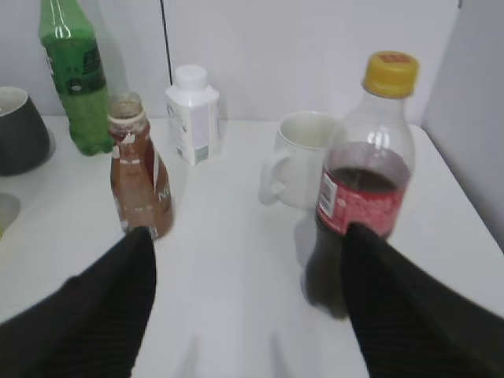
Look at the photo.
(1) How far is it, along the gripper's heading, from the fingertips to the coffee seen at column 141, row 182? Use cm. No need to be exact. Answer in JSON.
Solution: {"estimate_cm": 22}
(2) How far do I need to slide sideways to line up with the white mug seen at column 303, row 158? Use cm. No need to be exact. Answer in JSON. Count right as positive.
Solution: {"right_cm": 6}
(3) The cola bottle seen at column 365, row 185, left or right of the fingertips, and how much? Use cm. No need to be exact. Answer in JSON. Positive means right.
Solution: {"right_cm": 8}
(4) Report the distance the white mug seen at column 303, row 158 lies ahead of the fingertips along the gripper's heading. Use cm. No need to be exact. Answer in JSON.
Solution: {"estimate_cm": 27}
(5) The cola bottle seen at column 365, row 185: how far in front of the fingers, along the direction the hand points? Use cm. No need to be exact. Answer in JSON.
Solution: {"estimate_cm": 13}
